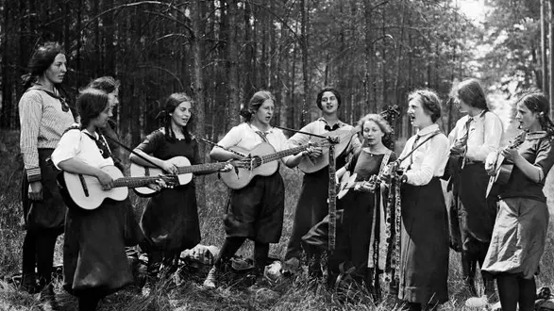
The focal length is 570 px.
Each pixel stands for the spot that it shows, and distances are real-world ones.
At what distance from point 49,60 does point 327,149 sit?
8.95 ft

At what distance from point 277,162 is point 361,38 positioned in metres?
7.81

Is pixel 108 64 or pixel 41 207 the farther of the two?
pixel 108 64

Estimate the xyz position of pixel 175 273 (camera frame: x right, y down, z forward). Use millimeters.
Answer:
(-1001, 1164, 5567)

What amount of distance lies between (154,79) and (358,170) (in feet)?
34.3

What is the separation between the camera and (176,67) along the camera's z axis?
14447 mm

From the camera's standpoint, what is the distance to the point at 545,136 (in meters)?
4.67

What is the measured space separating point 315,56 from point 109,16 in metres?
9.88

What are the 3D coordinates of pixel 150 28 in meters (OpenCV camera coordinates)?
(-2.11, -2.12, 9.61)

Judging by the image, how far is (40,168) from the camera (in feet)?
15.4

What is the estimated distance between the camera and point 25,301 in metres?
4.74

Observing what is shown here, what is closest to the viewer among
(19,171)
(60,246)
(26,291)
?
(26,291)

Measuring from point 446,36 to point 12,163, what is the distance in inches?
396

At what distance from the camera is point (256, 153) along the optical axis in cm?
563

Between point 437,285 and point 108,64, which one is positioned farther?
point 108,64

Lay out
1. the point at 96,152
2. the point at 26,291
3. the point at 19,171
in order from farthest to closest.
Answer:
the point at 19,171 > the point at 26,291 > the point at 96,152

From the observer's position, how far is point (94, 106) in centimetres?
418

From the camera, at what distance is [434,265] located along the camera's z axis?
189 inches

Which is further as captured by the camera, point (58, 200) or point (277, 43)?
point (277, 43)

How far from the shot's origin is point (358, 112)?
25651 mm

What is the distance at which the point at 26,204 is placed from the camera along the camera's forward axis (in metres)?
4.83

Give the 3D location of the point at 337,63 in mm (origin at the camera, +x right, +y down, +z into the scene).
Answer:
(1286, -1955, 12232)

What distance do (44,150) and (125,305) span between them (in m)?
1.47
